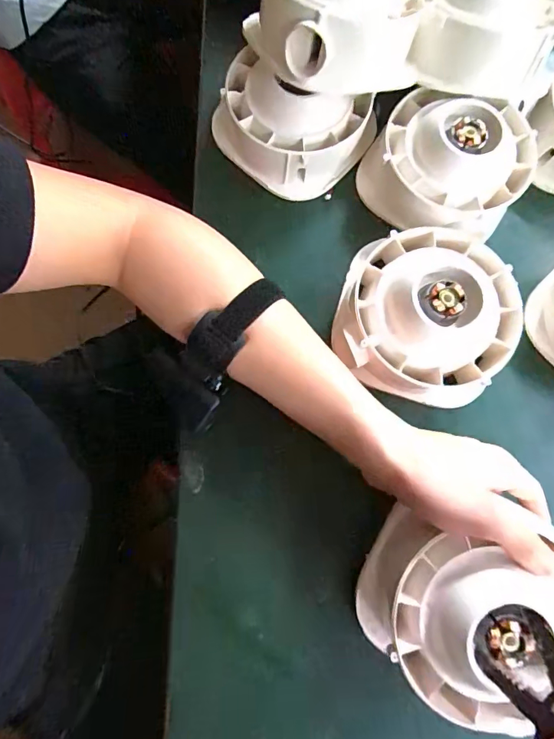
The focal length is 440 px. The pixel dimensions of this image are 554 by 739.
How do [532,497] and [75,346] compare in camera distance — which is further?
[75,346]

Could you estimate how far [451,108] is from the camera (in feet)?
1.152

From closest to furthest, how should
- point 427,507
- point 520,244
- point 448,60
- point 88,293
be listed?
1. point 427,507
2. point 448,60
3. point 520,244
4. point 88,293

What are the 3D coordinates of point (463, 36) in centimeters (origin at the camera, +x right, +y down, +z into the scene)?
(15.7, -28.5, 34.5)

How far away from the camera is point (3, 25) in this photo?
1.854ft

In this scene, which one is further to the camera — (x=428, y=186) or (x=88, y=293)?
(x=88, y=293)

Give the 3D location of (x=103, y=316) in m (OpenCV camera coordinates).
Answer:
(-0.223, -0.075, 0.550)

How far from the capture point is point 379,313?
343 mm

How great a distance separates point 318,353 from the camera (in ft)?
1.022

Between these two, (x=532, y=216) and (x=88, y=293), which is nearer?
(x=532, y=216)

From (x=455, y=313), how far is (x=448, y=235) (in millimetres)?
79

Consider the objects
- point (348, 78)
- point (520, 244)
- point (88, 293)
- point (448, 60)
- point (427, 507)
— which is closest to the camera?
point (427, 507)

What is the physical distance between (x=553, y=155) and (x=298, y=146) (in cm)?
24.0

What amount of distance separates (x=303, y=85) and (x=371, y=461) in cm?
28.7

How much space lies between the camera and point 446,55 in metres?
0.355

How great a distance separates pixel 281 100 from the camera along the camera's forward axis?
0.340m

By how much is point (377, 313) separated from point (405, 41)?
225mm

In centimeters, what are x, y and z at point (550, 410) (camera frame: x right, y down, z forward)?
(23.7, 3.0, 39.6)

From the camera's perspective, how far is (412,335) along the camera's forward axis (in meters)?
0.335

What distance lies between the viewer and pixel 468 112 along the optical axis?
1.142ft

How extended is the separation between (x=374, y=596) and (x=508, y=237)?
336mm

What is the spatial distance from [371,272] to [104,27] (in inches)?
23.74

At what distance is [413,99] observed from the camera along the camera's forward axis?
1.218ft
